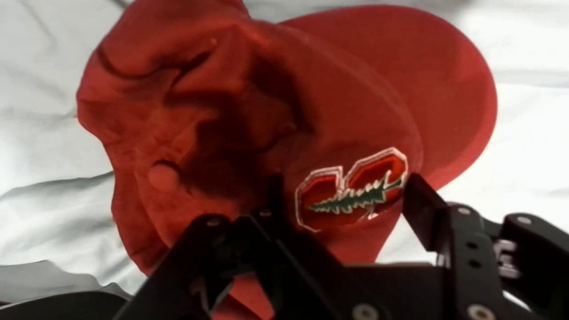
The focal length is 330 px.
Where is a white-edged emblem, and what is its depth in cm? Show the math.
Pixel: (342, 218)
Edges: (295, 209), (408, 175)
Size in pixels = sqrt((408 - 295)^2 + (209 - 175)^2) = 118 px
Physical size: about 5.5 cm
Distance = focal length * physical size / size in pixels = 330 * 5.5 / 118 = 15.4 cm
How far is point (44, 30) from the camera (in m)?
0.180
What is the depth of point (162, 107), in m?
0.136
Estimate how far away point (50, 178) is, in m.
0.221
